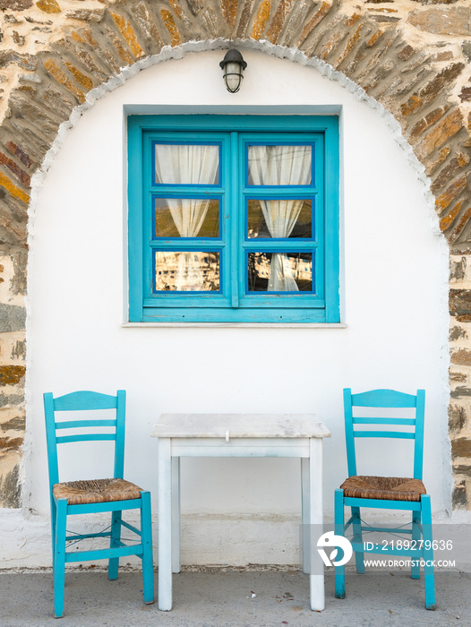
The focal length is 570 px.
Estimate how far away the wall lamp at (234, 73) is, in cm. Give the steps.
Opposite edges: (239, 51), (227, 90)
True size ≈ 23.2 cm
Size in the image = √((239 − 227)² + (90 − 51)²) = 41 px
Depth = focal length × true size ÷ size in the image = 570 × 23.2 ÷ 41 = 322.5 cm
